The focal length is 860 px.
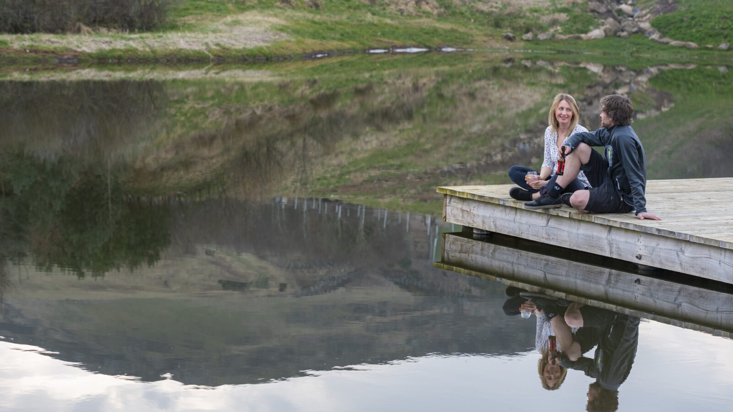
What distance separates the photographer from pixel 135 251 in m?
10.0

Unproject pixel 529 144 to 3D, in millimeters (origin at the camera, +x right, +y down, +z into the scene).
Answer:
(3952, -1495, 20969)

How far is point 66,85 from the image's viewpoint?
3006cm

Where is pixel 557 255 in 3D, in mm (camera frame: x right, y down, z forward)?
(2320, 597, 10484)

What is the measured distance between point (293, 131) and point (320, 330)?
14135mm

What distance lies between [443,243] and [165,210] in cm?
402

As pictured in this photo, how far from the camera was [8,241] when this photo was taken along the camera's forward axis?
1030 centimetres

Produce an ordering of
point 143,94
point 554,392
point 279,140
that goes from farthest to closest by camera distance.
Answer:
point 143,94 > point 279,140 > point 554,392

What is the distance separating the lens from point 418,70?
44312mm

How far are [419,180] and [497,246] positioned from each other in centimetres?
476

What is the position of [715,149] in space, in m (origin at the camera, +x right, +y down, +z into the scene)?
(8.59, -1.38, 21.28)

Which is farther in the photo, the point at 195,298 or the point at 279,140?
the point at 279,140

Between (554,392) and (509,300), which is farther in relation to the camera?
(509,300)

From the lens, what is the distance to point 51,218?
1155 centimetres

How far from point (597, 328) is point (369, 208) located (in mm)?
5530

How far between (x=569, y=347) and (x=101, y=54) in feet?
137

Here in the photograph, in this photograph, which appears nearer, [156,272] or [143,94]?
[156,272]

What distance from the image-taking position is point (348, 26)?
214ft

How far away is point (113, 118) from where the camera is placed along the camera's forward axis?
885 inches

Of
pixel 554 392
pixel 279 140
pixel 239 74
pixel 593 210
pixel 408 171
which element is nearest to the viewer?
pixel 554 392

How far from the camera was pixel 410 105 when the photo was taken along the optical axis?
92.9 ft

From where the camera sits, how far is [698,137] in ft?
76.3

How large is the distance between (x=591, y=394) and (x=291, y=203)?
7.37 meters
